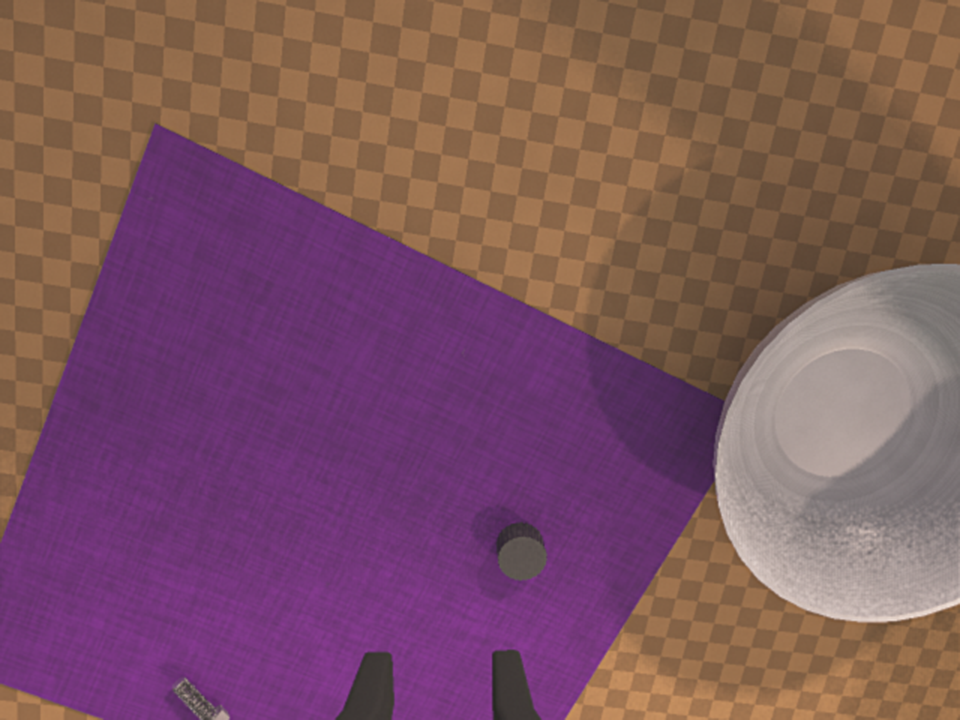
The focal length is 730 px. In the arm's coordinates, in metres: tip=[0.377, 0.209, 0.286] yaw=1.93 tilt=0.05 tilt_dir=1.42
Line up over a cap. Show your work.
Cap: at (521, 551)
Spot straight below the gripper: (445, 381)
Gap right in the image ≈ 0.042 m
Gap up in the image ≈ -0.099 m
Image right, in the arm's axes = (cos(yaw), sin(yaw)) = (cos(1.93), sin(1.93)) = (-0.352, 0.936)
Image up, in the arm's axes = (-sin(yaw), cos(yaw)) = (-0.936, -0.352)
Move = gap right × image right + gap up × image up = 0.042 × (-0.352, 0.936) + (-0.099) × (-0.936, -0.352) = (0.078, 0.074) m
Goal = tip + move = (0.377, 0.209) + (0.078, 0.074) = (0.455, 0.283) m
Length of the move = √(0.078² + 0.074²) = 0.108 m
Lined up already (within 0.02 m)? 0.108 ≥ 0.02, so no
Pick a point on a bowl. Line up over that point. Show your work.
Bowl: at (851, 449)
Spot straight below the gripper: (445, 381)
Gap right in the image ≈ 0.238 m
Gap up in the image ≈ -0.048 m
Image right, in the arm's axes = (cos(yaw), sin(yaw)) = (cos(1.93), sin(1.93)) = (-0.352, 0.936)
Image up, in the arm's axes = (-sin(yaw), cos(yaw)) = (-0.936, -0.352)
Move = gap right × image right + gap up × image up = 0.238 × (-0.352, 0.936) + (-0.048) × (-0.936, -0.352) = (-0.039, 0.240) m
Goal = tip + move = (0.377, 0.209) + (-0.039, 0.240) = (0.338, 0.449) m
Length of the move = √((-0.039)² + 0.240²) = 0.243 m
Lined up already (within 0.02 m)? 0.243 ≥ 0.02, so no
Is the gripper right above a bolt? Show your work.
Bolt: at (198, 701)
Spot straight below the gripper: (445, 381)
Gap right in the image ≈ -0.158 m
Gap up in the image ≈ -0.200 m
Image right, in the arm's axes = (cos(yaw), sin(yaw)) = (cos(1.93), sin(1.93)) = (-0.352, 0.936)
Image up, in the arm's axes = (-sin(yaw), cos(yaw)) = (-0.936, -0.352)
Move = gap right × image right + gap up × image up = -0.158 × (-0.352, 0.936) + (-0.200) × (-0.936, -0.352) = (0.243, -0.077) m
Goal = tip + move = (0.377, 0.209) + (0.243, -0.077) = (0.620, 0.132) m
Length of the move = √(0.243² + (-0.077)²) = 0.255 m
Lined up (within 0.02 m)? 0.255 ≥ 0.02, so no
